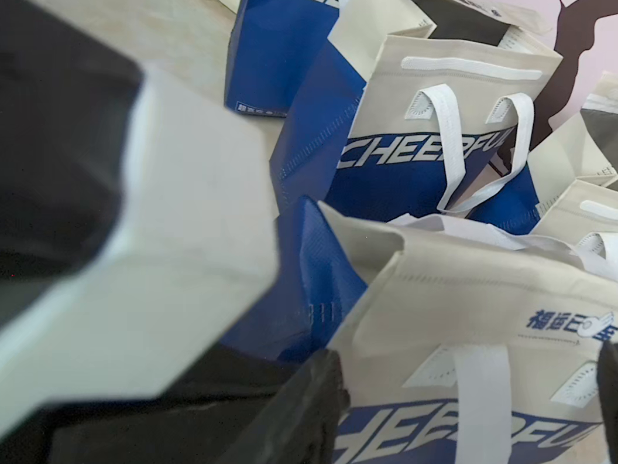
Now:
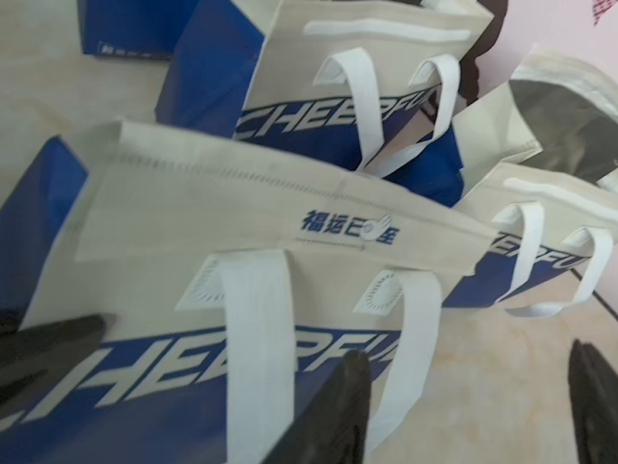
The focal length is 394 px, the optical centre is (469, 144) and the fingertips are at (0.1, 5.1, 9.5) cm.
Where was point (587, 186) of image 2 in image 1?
out of view
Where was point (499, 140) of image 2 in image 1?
[573, 169]
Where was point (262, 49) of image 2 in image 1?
[364, 91]
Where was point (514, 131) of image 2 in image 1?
[588, 159]
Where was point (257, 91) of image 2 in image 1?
[359, 123]
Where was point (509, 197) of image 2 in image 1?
[588, 224]
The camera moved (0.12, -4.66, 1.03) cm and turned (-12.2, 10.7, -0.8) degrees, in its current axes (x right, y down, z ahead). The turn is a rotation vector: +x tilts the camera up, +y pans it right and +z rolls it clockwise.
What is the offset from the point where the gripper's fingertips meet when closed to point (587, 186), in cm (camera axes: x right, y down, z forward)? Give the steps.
In image 1: out of view, so can't triangulate
Estimated depth ~ 32.5 cm
Right of the camera ~ 9.8 cm
Down from the camera ~ 3.2 cm
From the fingertips = (right, down, depth) - fingertips = (9.8, 3.2, 32.5) - (0.1, 5.1, 9.5) = (9.7, -1.9, 23.0) cm
Would closing now pinch that exact spot? no
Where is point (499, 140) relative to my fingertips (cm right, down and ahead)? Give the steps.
In image 1: (573, 169)
Lens distortion: small
Without the rotation = (573, 169) rotated by (12.2, -10.7, 0.8) degrees = (498, 86)
Parallax in y = 86 - 140 = -54 px
Pixels from centre = 86 - 144 = -58 px
Depth = (focal length * move down - pixels from centre * move ahead) / parallax = (394 * (-4.66) - (-58) * 1.03) / (-54) = (-1836.04 - (-59.74)) / (-54) = -1776.3 / (-54) = 32.9 cm
Right of the camera = (x - centre x) * depth / focal length = (499 - 469) * 32.9 / 394 = 2.5 cm
Down from the camera = (y - centre y) * depth / focal length = (140 - 144) * 32.9 / 394 = -0.3 cm
From the fingertips = (right, down, depth) - fingertips = (2.5, -0.3, 32.9) - (0.1, 5.1, 9.5) = (2.4, -5.4, 23.4) cm
Would closing now pinch that exact spot? no
